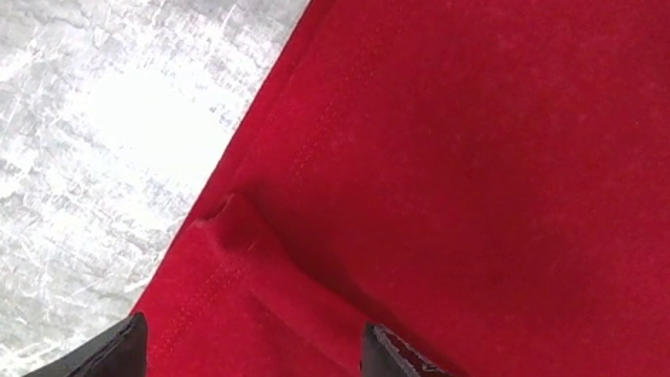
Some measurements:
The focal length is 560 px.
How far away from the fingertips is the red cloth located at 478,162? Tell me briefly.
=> The distance from the fingertips to the red cloth located at 478,162 is 11.1 centimetres.
